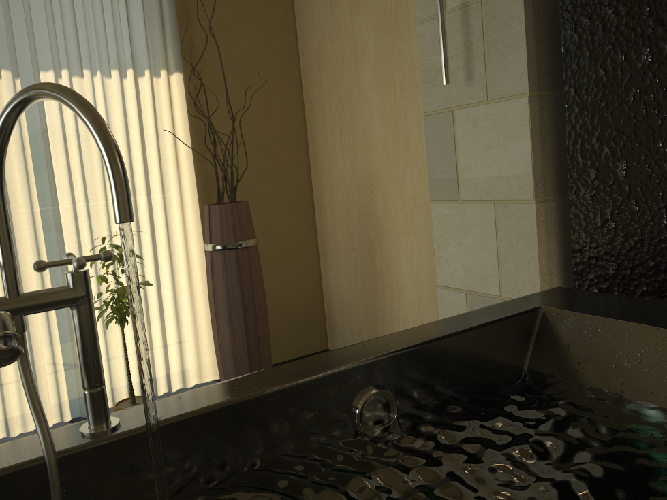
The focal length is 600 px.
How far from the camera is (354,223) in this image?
3183 millimetres

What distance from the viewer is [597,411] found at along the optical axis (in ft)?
3.34

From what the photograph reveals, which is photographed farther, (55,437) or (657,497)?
(55,437)

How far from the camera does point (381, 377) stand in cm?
106

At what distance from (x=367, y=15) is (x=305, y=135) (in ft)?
2.77

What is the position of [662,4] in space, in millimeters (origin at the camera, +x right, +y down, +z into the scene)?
(761, -569, 1392)

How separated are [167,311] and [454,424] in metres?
2.29

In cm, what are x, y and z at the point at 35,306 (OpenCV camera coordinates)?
(-39, 7, 79)

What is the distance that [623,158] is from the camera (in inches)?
60.4

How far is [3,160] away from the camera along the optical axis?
0.75 meters

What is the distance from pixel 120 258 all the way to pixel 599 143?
165 centimetres

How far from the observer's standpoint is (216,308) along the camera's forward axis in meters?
2.47

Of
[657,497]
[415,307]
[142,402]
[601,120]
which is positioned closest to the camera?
[657,497]

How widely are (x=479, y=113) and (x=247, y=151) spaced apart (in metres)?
1.66

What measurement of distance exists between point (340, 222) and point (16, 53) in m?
1.74

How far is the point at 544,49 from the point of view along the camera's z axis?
5.74 ft

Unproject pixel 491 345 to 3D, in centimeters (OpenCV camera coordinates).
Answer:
(31, 19, 120)

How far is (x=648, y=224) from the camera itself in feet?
4.94

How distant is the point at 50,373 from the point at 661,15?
9.00ft

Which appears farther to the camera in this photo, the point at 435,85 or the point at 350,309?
the point at 350,309

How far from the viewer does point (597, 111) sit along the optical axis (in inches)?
61.9

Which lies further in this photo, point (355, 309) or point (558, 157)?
point (355, 309)

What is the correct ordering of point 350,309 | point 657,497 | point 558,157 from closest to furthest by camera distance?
point 657,497, point 558,157, point 350,309
